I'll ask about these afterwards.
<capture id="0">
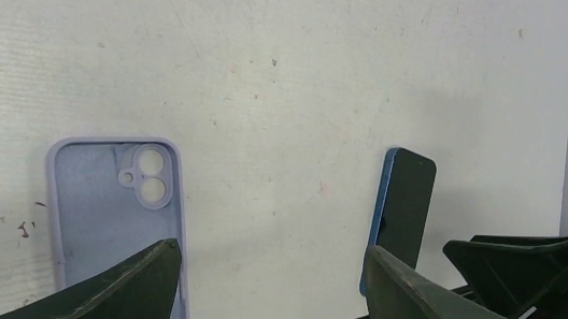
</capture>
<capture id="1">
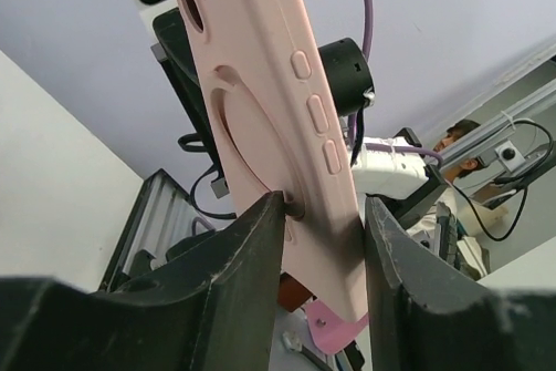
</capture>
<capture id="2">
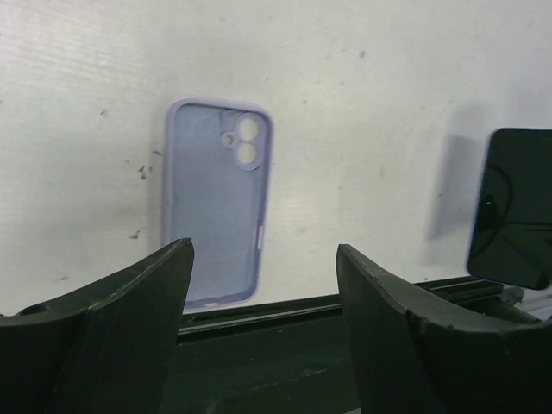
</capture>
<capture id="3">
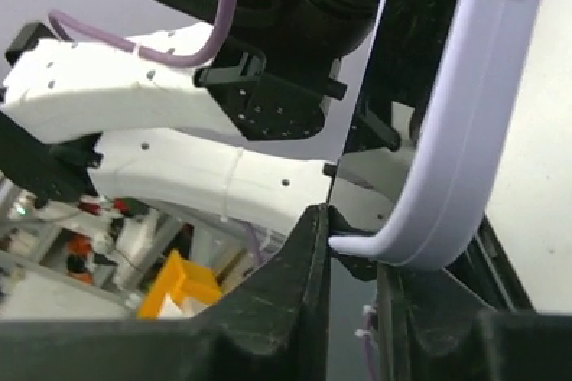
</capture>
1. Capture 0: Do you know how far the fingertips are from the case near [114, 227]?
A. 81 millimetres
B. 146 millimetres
B
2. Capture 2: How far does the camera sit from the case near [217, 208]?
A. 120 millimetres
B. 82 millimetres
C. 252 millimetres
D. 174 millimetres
C
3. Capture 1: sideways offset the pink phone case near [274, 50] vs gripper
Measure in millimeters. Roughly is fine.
12 millimetres left.
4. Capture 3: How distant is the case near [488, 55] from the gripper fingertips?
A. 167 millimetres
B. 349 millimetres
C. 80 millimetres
C
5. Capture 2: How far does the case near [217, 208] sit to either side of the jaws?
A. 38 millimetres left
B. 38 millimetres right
A
